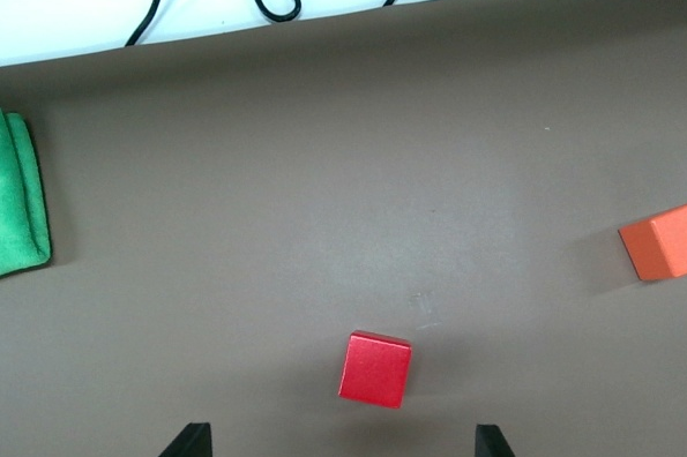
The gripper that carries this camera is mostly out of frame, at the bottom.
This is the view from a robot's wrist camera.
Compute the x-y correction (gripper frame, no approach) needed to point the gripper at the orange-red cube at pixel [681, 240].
The alignment correction needed for the orange-red cube at pixel [681, 240] in the gripper's own frame is 24.8 cm right and 6.6 cm up.
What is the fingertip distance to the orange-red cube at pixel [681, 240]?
The gap from the gripper tips to the orange-red cube at pixel [681, 240] is around 31.6 cm.
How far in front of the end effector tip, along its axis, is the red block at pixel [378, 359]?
In the pointing direction, the distance still to close between the jaws and the red block at pixel [378, 359] is 17.4 cm.
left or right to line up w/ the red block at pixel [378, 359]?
In this image, the red block at pixel [378, 359] sits on the gripper's right.
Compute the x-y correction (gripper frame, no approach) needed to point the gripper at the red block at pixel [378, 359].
In the gripper's own frame, pointing the fingers straight at the red block at pixel [378, 359] calls for a shift of 1.4 cm right and 2.4 cm down.
